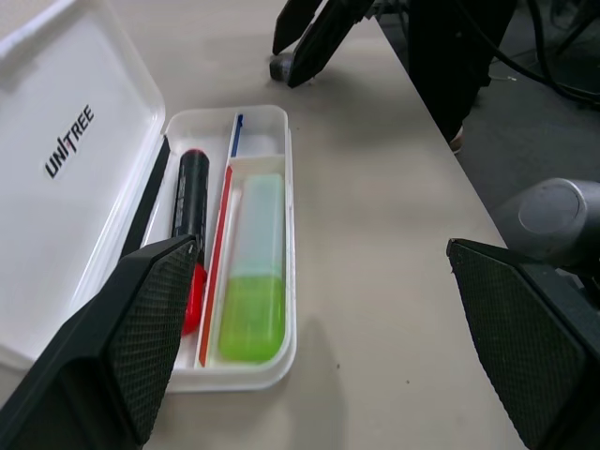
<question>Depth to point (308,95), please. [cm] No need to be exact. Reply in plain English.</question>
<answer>The distance from the camera to point (308,95) is 30 centimeters.</answer>
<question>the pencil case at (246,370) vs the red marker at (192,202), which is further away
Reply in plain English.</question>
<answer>Given the pencil case at (246,370) and the red marker at (192,202), the farther one from the lens is the red marker.</answer>
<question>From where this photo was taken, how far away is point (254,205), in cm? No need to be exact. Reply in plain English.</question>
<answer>The distance between the lens and point (254,205) is 21 centimeters.</answer>
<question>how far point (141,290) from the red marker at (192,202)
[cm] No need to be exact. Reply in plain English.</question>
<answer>Measured in 3D, the distance from point (141,290) to the red marker at (192,202) is 14 centimeters.</answer>
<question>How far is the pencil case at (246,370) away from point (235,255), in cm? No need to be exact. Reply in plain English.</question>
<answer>distance from the pencil case at (246,370) to point (235,255) is roughly 6 centimeters</answer>
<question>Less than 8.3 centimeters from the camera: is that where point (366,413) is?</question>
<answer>no</answer>
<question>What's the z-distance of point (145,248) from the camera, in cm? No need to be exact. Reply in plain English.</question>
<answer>Along the camera's viewing axis, point (145,248) is 9 centimeters out.</answer>
